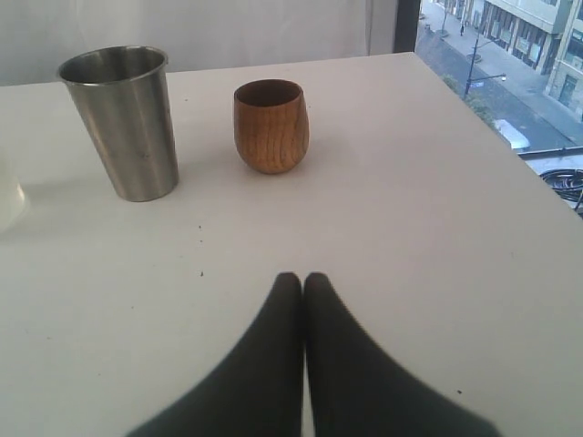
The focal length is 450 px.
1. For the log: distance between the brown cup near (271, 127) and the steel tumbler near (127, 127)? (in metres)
0.130
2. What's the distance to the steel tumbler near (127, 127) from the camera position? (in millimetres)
386
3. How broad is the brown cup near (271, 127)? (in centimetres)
7.7
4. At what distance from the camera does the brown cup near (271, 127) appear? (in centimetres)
43.4
